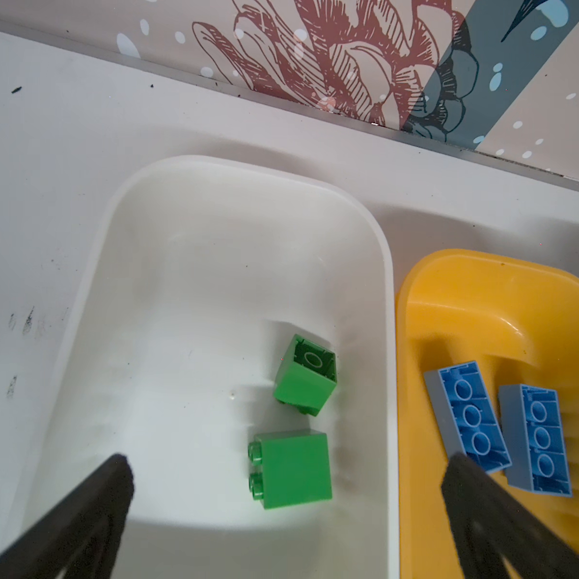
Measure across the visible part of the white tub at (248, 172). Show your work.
Physical size: about 16.1 cm
Opposite edges: (62, 367), (394, 367)
Size in pixels = 394 - 62 = 332 px
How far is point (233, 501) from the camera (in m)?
0.196
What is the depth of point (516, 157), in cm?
36.2
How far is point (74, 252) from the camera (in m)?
0.227
